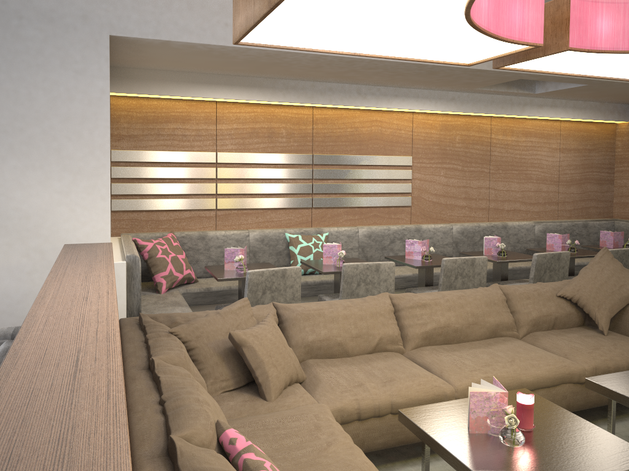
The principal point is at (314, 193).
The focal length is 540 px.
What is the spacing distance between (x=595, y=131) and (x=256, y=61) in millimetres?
4405

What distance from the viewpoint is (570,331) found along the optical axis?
3.37m

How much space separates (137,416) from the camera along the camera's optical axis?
1682 millimetres

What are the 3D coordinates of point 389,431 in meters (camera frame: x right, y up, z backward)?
(0.34, -1.08, -2.44)

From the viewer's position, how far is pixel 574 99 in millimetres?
5841

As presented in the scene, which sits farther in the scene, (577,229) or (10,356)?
(577,229)

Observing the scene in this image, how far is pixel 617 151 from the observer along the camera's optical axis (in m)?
6.45

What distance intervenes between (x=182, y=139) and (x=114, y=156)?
1.87 feet

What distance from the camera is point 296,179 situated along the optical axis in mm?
5047

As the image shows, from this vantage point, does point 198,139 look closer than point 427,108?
Yes

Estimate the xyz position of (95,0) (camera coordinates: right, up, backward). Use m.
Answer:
(-1.29, 1.13, -3.19)

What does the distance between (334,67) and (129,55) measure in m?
1.50

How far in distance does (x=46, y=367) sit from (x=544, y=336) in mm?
2956

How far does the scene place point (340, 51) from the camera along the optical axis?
2339 millimetres

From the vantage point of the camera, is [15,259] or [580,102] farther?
[580,102]

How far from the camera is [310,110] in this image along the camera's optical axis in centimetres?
506

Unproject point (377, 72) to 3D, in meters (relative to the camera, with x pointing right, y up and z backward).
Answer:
(0.50, 0.97, -4.35)

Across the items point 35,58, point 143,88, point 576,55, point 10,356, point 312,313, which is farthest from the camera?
point 143,88

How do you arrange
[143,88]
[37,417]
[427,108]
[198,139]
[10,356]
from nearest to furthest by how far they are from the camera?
1. [37,417]
2. [10,356]
3. [143,88]
4. [198,139]
5. [427,108]

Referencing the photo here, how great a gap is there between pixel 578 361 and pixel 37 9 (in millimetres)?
3566

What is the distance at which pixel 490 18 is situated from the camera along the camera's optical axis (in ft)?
6.51

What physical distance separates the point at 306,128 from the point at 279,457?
3.53 metres

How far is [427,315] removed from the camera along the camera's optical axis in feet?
10.1
